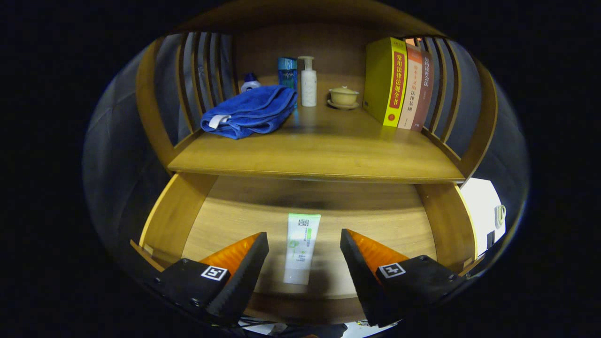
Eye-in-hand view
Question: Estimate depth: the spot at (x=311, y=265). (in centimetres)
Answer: 21.1 cm

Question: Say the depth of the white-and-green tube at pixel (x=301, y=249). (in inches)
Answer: 9.3 in

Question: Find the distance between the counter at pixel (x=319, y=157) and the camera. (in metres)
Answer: 0.219 m

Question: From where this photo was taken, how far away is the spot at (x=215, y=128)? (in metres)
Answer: 0.275 m

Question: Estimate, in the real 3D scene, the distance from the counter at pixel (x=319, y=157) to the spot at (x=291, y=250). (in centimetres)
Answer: 18.3 cm

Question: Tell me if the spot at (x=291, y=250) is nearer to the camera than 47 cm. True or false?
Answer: True

